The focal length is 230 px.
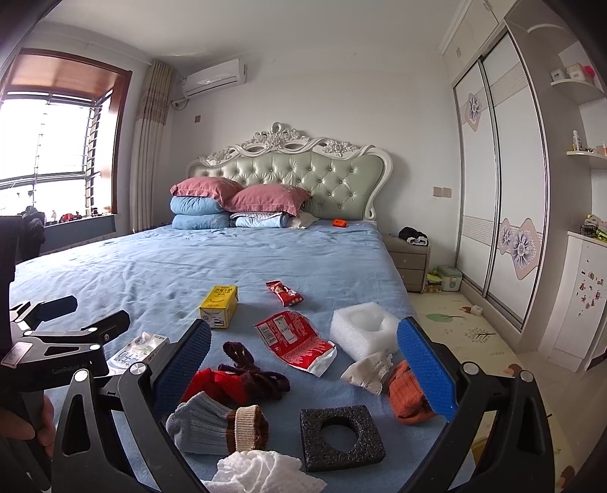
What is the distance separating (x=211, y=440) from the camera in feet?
0.461

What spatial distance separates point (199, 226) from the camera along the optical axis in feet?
5.921

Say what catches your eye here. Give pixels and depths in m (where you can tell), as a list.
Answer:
- white cloth [261, 472]
- red wrapper [284, 292]: 0.496 m
- yellow carton [219, 305]: 0.365 m
- wardrobe [496, 189]: 1.212 m
- black foam square [339, 437]: 0.170 m
- red packet [294, 341]: 0.332 m

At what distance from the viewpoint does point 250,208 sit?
1.758 metres

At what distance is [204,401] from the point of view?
166mm

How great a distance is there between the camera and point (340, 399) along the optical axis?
225mm

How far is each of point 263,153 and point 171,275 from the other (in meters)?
1.813

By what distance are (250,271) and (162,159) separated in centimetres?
253.3

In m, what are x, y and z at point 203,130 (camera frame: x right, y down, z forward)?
(-1.154, -1.461, 2.270)

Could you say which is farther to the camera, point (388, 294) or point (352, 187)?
point (352, 187)

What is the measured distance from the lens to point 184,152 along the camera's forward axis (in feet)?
7.764

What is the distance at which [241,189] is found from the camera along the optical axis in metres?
2.011

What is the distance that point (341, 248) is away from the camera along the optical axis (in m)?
1.040

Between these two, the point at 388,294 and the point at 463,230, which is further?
the point at 463,230

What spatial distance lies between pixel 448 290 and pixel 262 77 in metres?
2.894

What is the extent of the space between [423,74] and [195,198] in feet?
8.426

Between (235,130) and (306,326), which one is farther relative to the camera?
(235,130)

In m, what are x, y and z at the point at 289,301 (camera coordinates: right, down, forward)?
(-0.026, 0.093, 0.467)
